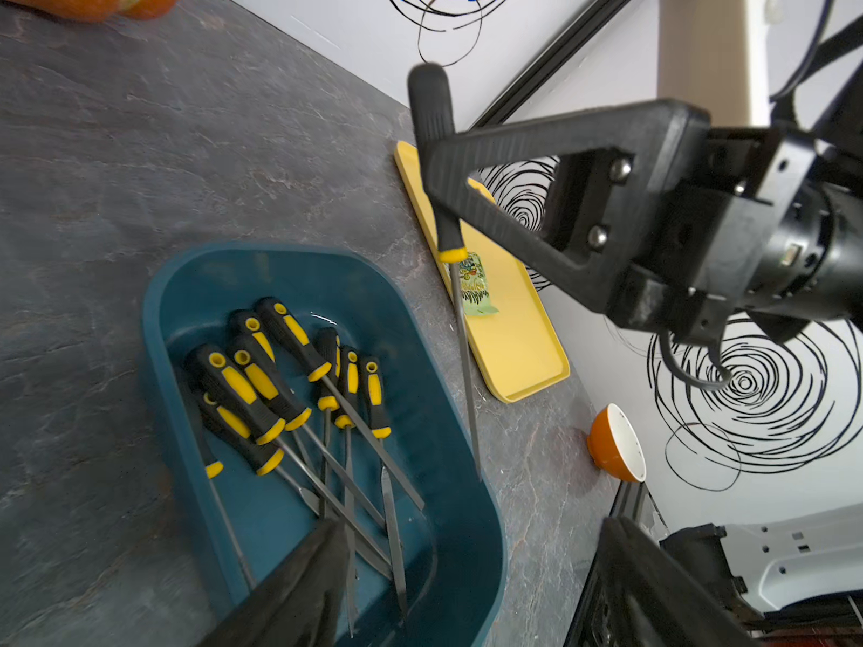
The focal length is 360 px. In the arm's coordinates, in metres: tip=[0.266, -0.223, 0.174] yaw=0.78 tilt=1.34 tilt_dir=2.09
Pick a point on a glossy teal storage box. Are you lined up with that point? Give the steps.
Glossy teal storage box: at (330, 286)
Spot straight below the gripper: (217, 605)
Offset right in the picture ~ -0.014 m (as if seen from straight overhead; perspective puts the point's pixel right of the landing spot)
Offset up in the picture ~ 0.186 m
Picture right, in the arm's axes = (cos(yaw), sin(yaw)) = (cos(0.78), sin(0.78)) = (0.711, 0.703)
Picture up, in the arm's axes = (-sin(yaw), cos(yaw)) = (-0.703, 0.711)
Move = offset right * picture right + offset up * picture up = -0.014 * (0.711, 0.703) + 0.186 * (-0.703, 0.711) = (-0.141, 0.122) m
Goal = tip + move = (0.266, -0.223) + (-0.141, 0.122) = (0.125, -0.101) m
Length of the move = sqrt((-0.141)**2 + 0.122**2) = 0.186 m
Lined up (within 0.02 m)? 0.186 >= 0.02, so no
